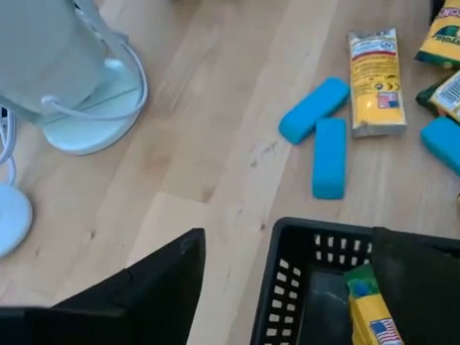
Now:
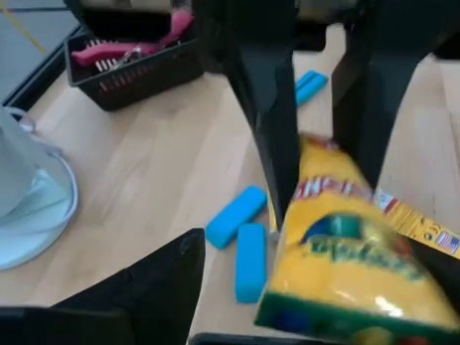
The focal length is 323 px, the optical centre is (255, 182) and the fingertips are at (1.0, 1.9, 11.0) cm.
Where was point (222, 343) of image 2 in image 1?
[305, 228]
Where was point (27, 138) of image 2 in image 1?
[98, 19]
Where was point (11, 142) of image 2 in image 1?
[83, 21]
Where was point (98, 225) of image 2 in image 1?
[169, 115]
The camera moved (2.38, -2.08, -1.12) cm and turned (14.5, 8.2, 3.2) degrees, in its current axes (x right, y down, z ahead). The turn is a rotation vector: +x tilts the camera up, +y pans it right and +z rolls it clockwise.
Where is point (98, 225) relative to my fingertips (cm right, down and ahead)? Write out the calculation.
Same point in image 1: (169, 115)
Lens distortion: small
Without the rotation = (169, 115) rotated by (-14.5, -8.2, -3.2) degrees = (118, 203)
Disparity in y = 203 - 225 = -22 px
Pixels from centre = 203 - 182 = 21 px
Depth = (focal length * move down - pixels from centre * move ahead) / disparity = (323 * (-2.08) - 21 * (-1.12)) / (-22) = (-671.84 - (-23.52)) / (-22) = -648.32 / (-22) = 29.5 cm
Right of the camera ~ -14.5 cm
Down from the camera ~ 3.9 cm
Offset = (right, down, depth) - fingertips = (-14.5, 3.9, 29.5) - (1.0, 1.9, 11.0) = (-15.5, 2.0, 18.5) cm
Between the fingers? no
